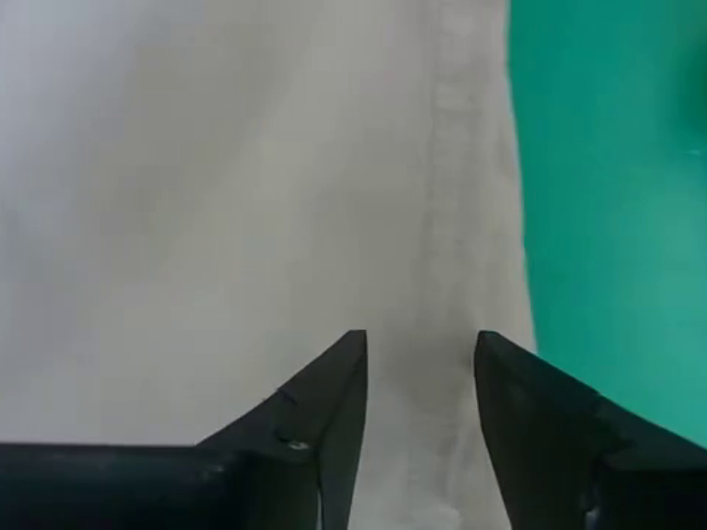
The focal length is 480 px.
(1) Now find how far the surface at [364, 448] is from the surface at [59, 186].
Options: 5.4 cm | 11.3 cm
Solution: 11.3 cm
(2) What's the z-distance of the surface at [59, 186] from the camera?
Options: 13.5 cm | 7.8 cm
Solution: 13.5 cm
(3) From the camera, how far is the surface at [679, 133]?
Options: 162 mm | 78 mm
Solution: 162 mm
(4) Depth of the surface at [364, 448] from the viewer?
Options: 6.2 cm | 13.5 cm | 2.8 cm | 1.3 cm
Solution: 13.5 cm
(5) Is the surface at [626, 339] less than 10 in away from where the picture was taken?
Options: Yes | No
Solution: Yes
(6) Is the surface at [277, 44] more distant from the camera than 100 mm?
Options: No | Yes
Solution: Yes
